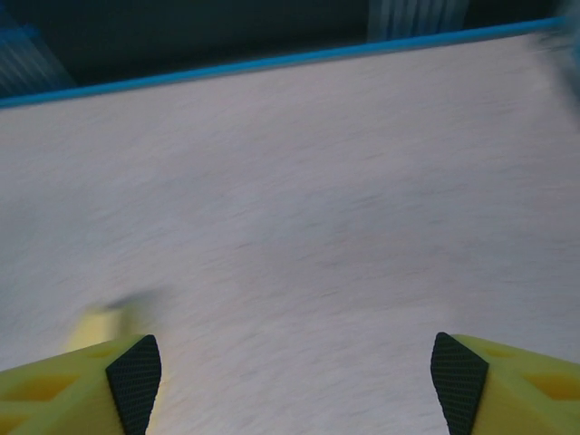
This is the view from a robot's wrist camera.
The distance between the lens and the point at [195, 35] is 517 mm.
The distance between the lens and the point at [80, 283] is 378 mm.
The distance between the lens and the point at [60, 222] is 423 mm.
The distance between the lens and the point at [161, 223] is 404 mm.
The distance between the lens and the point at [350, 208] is 384 mm.
